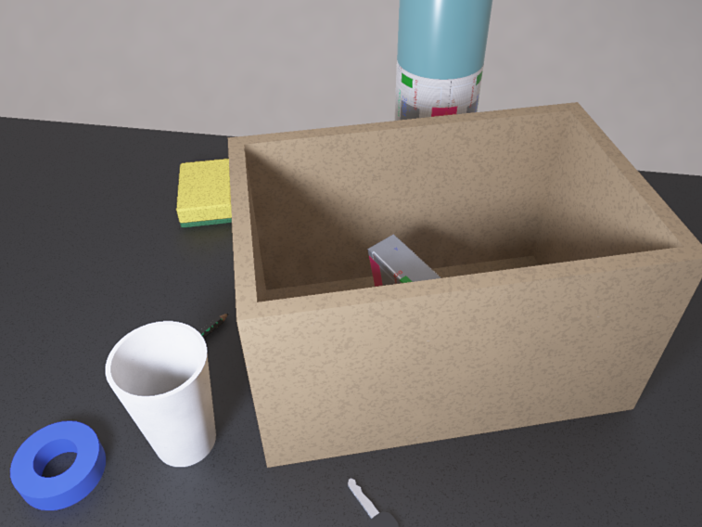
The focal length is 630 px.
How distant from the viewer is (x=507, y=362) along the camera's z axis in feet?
1.443

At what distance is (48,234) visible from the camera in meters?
0.686

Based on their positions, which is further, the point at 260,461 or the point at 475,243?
the point at 475,243

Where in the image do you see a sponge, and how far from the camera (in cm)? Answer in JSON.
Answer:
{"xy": [204, 193], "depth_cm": 69.4}

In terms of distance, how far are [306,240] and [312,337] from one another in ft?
0.677

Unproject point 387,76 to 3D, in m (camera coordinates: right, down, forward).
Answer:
(0.165, -0.852, 2.858)

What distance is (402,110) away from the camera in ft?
2.146

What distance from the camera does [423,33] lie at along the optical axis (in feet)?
1.909

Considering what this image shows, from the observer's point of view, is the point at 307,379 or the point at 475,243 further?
the point at 475,243

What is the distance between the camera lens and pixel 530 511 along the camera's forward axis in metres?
0.454

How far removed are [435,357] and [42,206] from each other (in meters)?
0.527

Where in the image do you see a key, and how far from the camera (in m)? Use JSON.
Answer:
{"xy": [377, 519], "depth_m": 0.448}

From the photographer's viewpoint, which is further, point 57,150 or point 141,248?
point 57,150

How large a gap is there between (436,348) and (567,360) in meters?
0.106

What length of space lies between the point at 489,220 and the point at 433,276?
143 mm

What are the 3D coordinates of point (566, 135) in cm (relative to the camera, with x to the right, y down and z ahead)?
(18.6, -11.1, 54.4)

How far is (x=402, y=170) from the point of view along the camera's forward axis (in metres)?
0.545

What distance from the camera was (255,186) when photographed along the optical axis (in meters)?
0.530

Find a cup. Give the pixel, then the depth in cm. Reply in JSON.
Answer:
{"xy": [161, 371], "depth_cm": 47.7}

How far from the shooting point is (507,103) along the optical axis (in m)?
2.667
